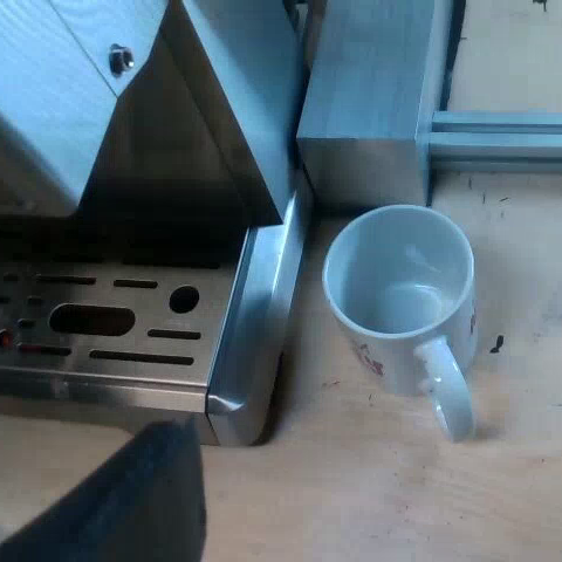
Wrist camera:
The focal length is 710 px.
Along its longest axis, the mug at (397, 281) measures 4.5 inches.
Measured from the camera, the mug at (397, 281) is 18.0 inches away.
